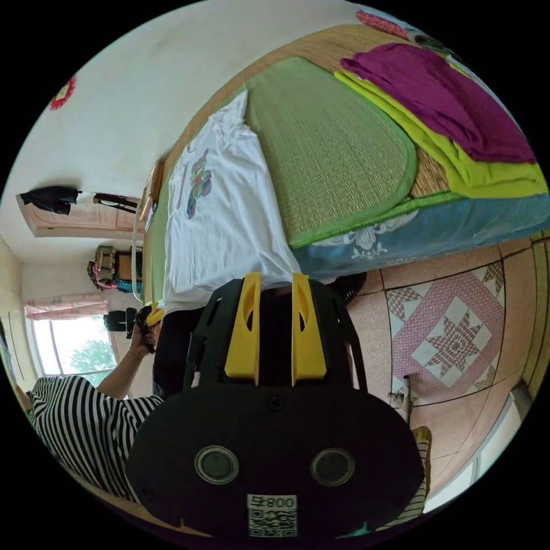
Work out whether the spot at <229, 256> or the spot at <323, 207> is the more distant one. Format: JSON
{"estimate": "spot at <229, 256>"}
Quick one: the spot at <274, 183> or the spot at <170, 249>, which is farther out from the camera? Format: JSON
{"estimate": "spot at <170, 249>"}
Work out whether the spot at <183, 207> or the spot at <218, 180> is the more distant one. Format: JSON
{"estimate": "spot at <183, 207>"}
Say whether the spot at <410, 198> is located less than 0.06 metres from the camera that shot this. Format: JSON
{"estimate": false}
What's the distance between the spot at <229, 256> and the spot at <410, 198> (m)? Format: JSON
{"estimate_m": 0.336}
